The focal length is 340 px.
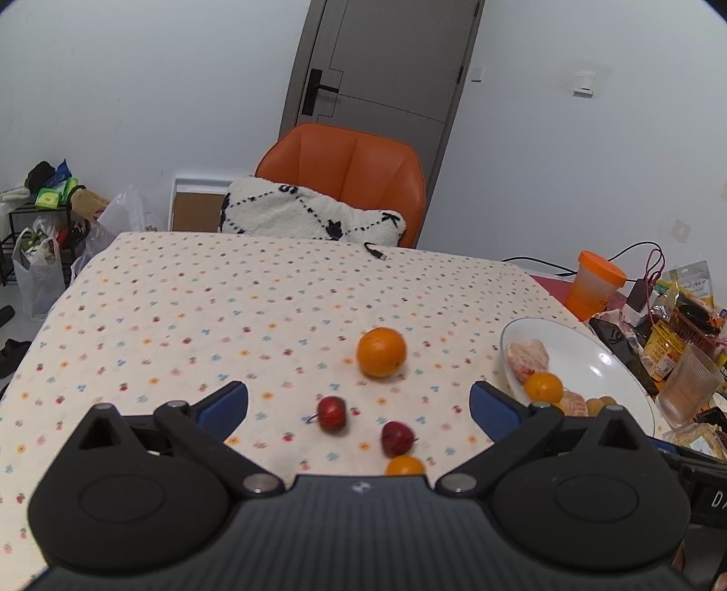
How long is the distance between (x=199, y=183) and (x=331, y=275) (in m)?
1.392

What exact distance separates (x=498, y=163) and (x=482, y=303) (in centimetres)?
116.4

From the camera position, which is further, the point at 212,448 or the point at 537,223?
the point at 537,223

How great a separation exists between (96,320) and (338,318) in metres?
0.249

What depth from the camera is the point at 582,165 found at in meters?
0.915

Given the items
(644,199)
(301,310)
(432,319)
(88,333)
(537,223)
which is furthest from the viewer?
(537,223)

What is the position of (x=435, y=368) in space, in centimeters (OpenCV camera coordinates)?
(7.0, 6.1, 31.4)

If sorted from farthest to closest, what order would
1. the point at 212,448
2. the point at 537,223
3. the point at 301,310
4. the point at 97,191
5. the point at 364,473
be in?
the point at 97,191
the point at 537,223
the point at 301,310
the point at 364,473
the point at 212,448

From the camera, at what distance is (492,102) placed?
51.94 inches

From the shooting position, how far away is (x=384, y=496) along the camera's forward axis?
0.184 ft

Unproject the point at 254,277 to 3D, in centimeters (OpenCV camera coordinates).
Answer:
(-12.4, -3.1, 38.1)

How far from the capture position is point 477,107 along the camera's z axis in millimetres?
1426

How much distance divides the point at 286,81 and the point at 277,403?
1587 mm

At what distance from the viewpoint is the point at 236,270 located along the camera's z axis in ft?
1.270

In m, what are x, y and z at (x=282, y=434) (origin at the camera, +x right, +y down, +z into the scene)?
(-0.054, 0.089, 0.216)

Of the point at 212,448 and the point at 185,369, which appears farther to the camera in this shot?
the point at 185,369

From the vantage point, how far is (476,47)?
1.365 metres

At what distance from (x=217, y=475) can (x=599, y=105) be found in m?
1.333

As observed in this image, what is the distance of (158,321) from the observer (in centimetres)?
27.5

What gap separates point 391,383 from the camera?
285mm

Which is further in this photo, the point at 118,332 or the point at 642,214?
the point at 642,214

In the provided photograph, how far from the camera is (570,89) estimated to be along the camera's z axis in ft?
2.936

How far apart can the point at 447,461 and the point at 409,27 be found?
1852mm
